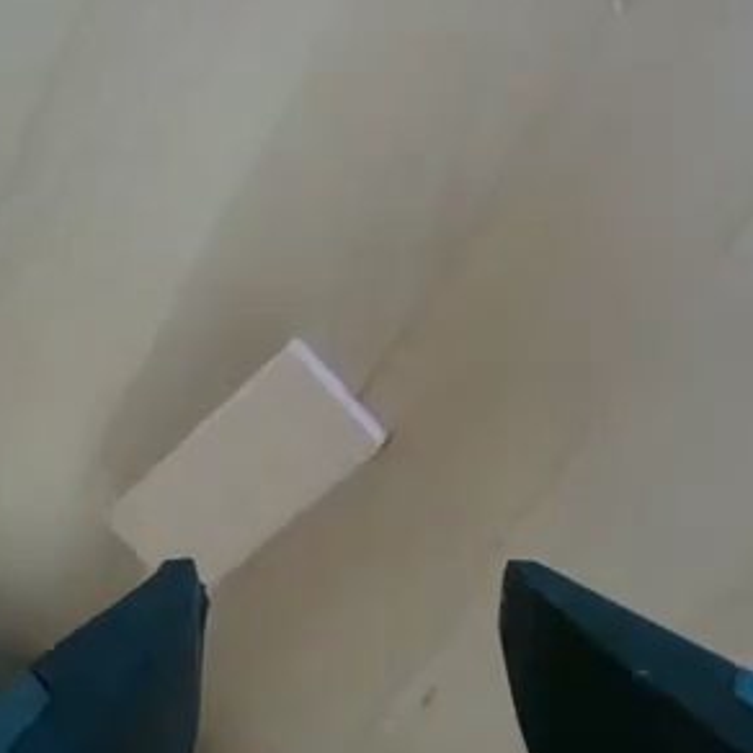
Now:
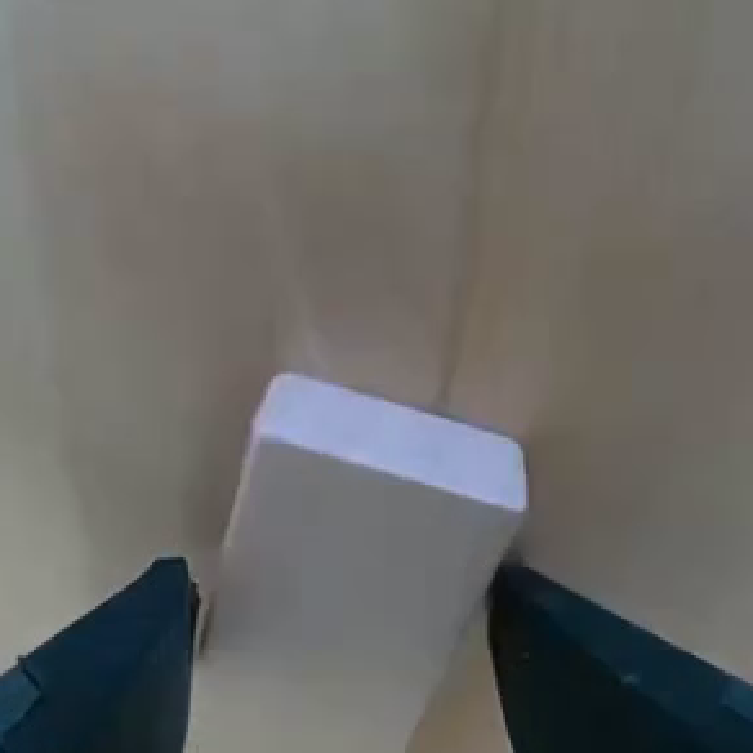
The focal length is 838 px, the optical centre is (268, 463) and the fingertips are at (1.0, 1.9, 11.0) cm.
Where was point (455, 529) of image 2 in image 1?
[346, 442]
